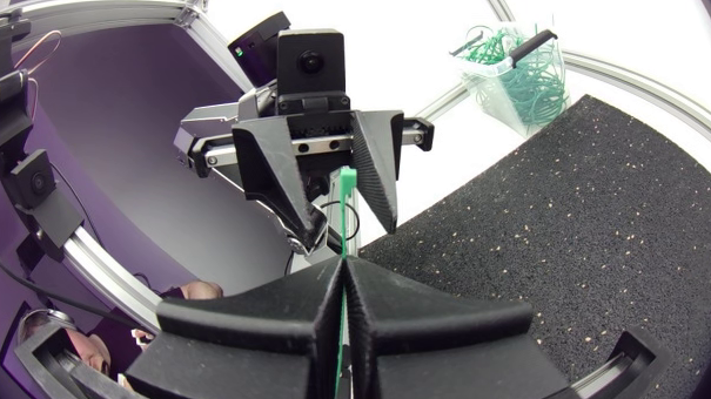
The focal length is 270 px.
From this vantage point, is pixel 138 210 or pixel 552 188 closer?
pixel 552 188

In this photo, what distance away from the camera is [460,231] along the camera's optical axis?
400 millimetres

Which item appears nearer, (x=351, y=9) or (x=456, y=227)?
(x=456, y=227)

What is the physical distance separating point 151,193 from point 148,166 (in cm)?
19.6

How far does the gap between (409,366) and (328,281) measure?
3.9cm

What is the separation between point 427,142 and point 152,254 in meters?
1.433

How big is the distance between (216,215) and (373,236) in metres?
1.452

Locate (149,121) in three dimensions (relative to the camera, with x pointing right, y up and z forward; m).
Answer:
(-1.421, 0.531, 1.387)

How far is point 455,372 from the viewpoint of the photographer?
3.4 centimetres

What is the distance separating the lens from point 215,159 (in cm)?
15.1

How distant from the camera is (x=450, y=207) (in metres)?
0.451

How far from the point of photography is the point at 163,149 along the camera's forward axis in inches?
56.43

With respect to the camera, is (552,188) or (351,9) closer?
(552,188)

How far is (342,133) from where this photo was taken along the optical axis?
17.3 cm

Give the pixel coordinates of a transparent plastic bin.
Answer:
(511, 68)

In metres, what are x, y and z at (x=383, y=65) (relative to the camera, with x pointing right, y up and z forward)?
(0.083, 0.384, 0.694)

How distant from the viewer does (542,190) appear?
33.1 centimetres

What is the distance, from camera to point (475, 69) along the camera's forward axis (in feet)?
1.260
